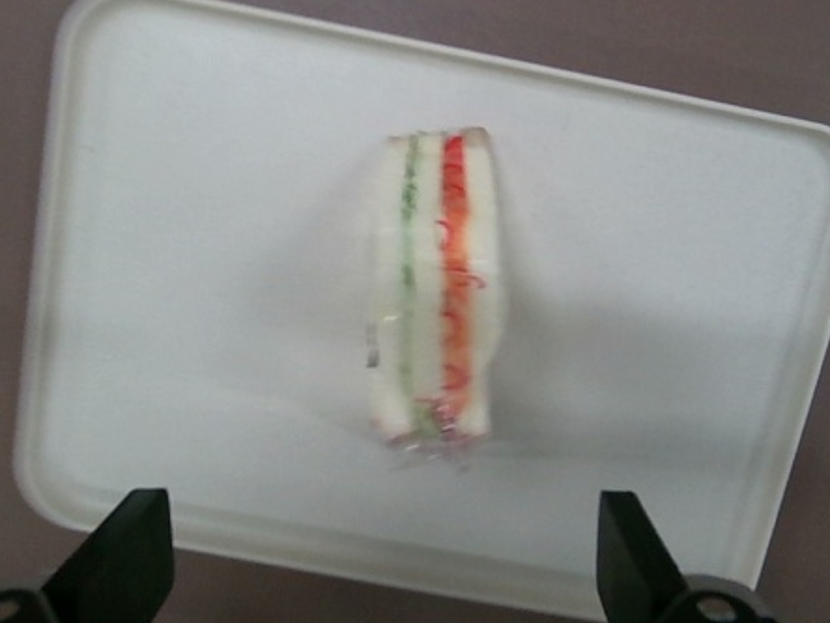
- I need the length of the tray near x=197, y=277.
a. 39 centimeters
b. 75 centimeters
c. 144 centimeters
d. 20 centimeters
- a
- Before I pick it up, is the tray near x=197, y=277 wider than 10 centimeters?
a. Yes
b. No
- a
